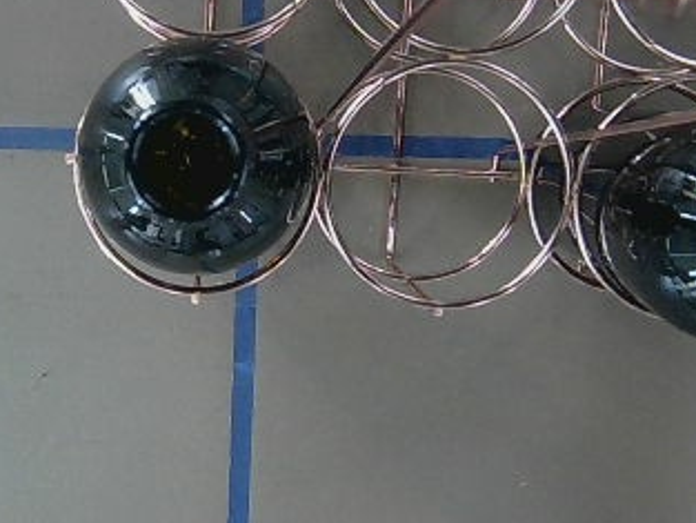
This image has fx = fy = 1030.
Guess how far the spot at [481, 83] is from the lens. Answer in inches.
About 18.4 in.

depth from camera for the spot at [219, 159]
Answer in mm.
About 210 mm from the camera.

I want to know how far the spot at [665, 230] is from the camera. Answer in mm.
About 320 mm from the camera.

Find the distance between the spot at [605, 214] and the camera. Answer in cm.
Looks like 35.3 cm.

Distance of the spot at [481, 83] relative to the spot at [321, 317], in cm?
Around 12.8 cm.

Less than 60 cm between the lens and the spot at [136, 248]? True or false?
true

